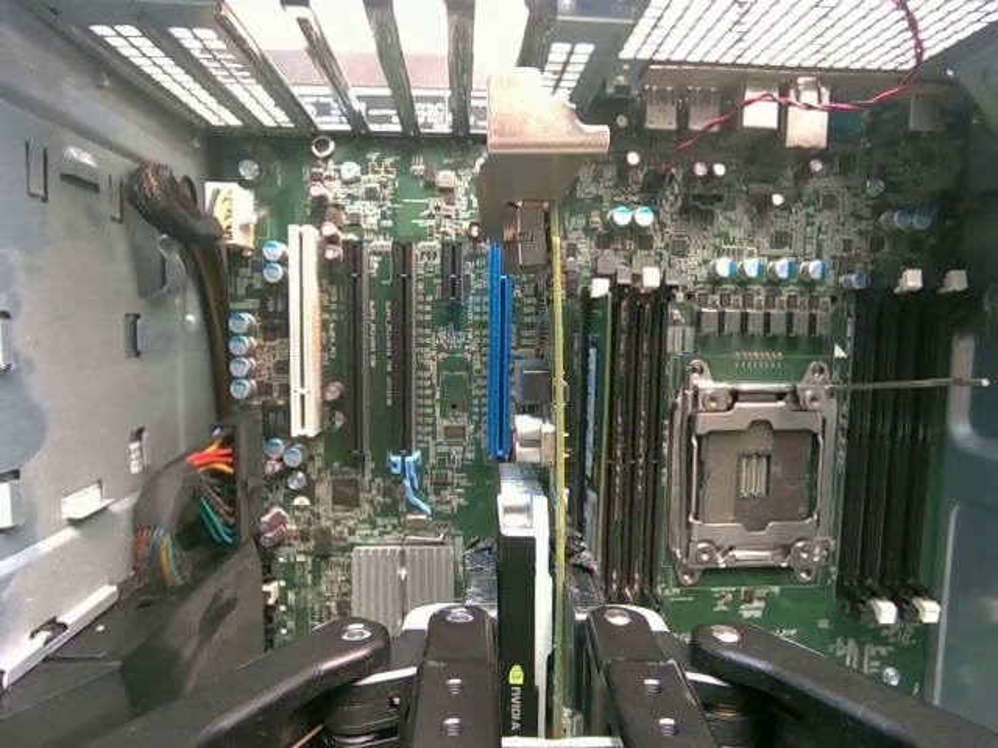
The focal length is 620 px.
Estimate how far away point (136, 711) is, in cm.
15.7
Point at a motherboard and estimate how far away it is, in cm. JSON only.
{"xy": [437, 390], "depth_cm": 26.8}
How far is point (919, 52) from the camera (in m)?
0.164
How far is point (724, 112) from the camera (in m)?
0.250
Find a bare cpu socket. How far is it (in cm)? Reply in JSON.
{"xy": [753, 468], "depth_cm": 27.6}
